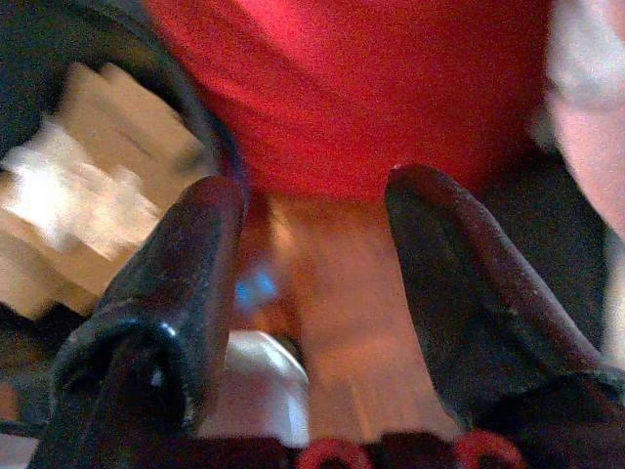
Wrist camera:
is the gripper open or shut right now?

it's open

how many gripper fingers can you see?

there are two gripper fingers.

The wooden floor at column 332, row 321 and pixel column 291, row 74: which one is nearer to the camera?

pixel column 291, row 74

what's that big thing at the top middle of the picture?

it looks like some bright red fabric, though it's too blurry to say exactly what.

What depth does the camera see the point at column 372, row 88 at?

30.5cm

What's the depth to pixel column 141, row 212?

43.0cm

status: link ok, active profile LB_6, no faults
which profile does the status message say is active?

LB_6

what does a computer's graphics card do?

it handles drawing the images that show up on the screen.

